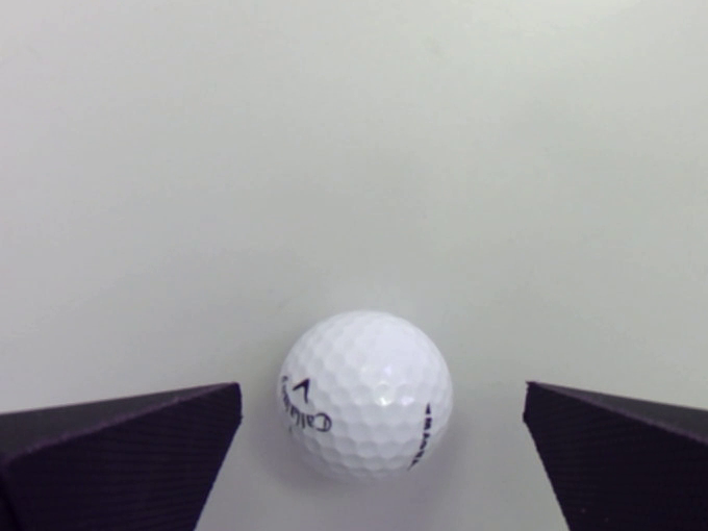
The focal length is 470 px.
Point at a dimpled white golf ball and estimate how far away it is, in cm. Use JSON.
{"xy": [364, 375], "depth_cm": 9.7}
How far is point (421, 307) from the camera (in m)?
0.133
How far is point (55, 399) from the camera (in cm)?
14.0
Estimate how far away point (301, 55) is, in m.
0.122
